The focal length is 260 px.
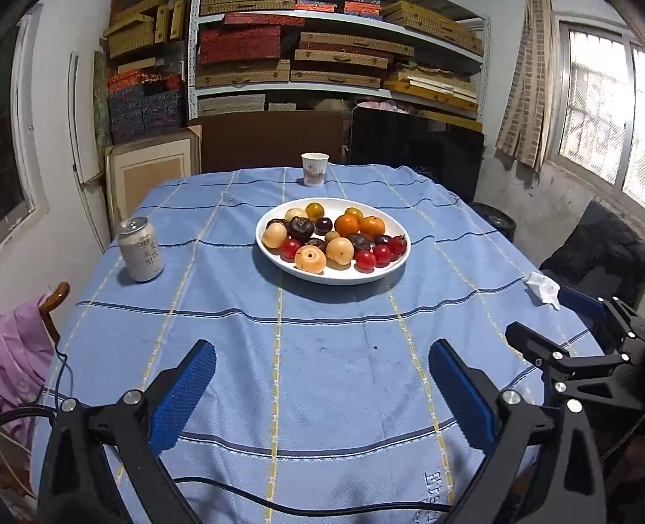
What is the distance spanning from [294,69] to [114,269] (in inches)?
54.71

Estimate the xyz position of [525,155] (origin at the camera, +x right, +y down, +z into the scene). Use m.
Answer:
(1.201, -0.642, 1.109)

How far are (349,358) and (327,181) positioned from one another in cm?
55.9

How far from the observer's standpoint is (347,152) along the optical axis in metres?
1.469

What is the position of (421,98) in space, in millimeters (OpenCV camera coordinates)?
(634, -1053, 1355)

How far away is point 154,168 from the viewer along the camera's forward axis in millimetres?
1203

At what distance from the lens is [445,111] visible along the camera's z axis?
4.742 feet

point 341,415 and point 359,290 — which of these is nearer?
point 341,415

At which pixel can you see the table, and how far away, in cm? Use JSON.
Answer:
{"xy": [325, 351], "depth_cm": 28.3}

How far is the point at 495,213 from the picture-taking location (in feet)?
4.796

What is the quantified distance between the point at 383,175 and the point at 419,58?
1358 mm

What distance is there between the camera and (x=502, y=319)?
12.70 inches

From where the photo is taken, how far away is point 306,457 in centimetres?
18.0

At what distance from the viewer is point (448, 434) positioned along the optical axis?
19.3cm

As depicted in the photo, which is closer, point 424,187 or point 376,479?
point 376,479

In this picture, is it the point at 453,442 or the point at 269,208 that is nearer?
the point at 453,442

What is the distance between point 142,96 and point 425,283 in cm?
176.8

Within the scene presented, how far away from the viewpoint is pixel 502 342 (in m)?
0.288
